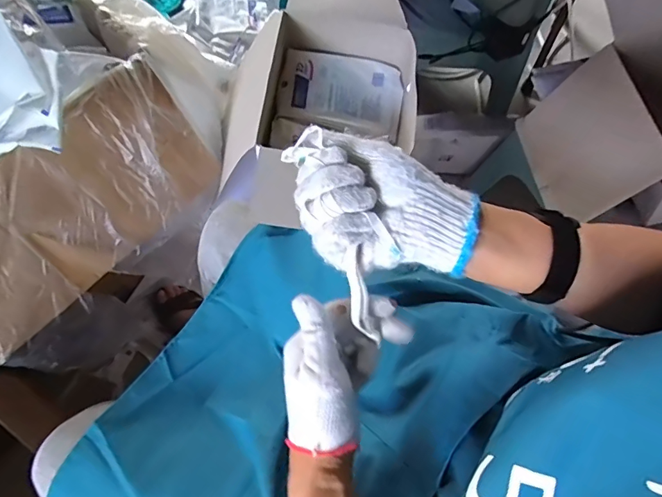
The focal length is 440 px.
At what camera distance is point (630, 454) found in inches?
8.18

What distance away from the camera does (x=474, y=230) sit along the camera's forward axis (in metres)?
0.315

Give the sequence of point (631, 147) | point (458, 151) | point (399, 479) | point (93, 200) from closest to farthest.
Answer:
point (399, 479) < point (93, 200) < point (631, 147) < point (458, 151)

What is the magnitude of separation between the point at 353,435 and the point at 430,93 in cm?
129.9

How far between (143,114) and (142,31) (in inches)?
4.89

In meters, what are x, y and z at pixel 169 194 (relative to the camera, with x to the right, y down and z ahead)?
(-0.231, -0.076, 0.629)

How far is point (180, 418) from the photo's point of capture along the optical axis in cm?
47.3

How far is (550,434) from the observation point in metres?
0.235

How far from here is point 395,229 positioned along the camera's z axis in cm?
31.6

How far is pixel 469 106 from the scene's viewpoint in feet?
4.599

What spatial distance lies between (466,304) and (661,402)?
259 millimetres

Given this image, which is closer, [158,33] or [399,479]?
[399,479]

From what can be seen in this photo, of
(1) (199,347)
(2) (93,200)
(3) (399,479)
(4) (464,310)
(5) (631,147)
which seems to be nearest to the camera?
(3) (399,479)

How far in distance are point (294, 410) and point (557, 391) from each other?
0.174 meters

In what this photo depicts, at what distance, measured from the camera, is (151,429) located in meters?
0.456

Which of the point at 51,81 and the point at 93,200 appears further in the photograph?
the point at 93,200

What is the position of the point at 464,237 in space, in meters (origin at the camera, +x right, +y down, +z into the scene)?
(0.095, -0.008, 0.316)

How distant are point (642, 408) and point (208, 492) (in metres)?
0.364

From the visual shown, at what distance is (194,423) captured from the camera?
471mm

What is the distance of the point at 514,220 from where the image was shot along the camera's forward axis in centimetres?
33.3

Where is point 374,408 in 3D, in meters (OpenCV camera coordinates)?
(0.044, 0.162, 0.446)

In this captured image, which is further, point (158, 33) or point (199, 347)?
point (158, 33)

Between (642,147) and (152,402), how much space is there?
753 millimetres
